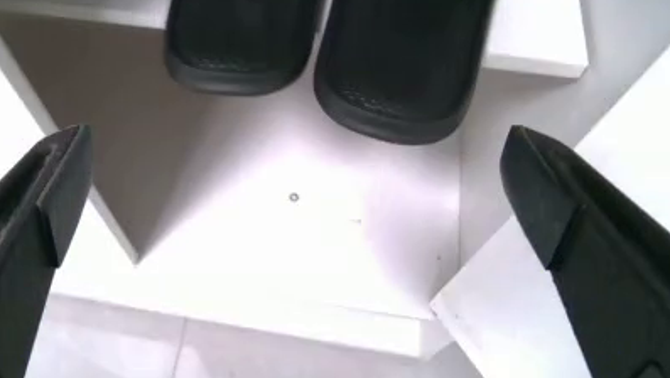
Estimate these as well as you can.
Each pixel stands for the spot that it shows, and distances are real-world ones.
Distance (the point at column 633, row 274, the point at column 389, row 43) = 18 cm
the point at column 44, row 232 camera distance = 9 cm
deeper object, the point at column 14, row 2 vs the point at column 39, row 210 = the point at column 14, row 2
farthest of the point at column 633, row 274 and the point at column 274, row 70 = the point at column 274, row 70
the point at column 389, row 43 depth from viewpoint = 25 cm
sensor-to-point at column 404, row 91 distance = 25 cm
